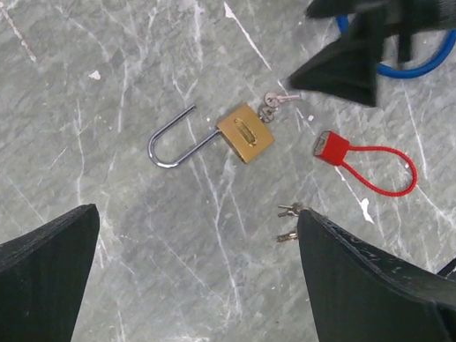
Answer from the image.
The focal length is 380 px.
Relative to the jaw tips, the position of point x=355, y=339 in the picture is lower.
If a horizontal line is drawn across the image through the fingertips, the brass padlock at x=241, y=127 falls above it.
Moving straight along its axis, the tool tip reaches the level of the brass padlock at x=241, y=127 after 9.2 in.
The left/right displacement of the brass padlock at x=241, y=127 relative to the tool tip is 1.4 in to the right.
